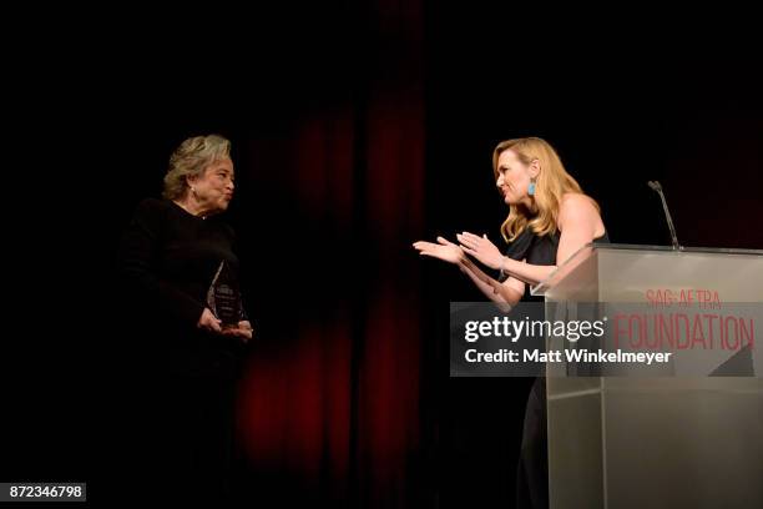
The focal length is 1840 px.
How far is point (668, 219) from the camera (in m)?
4.798
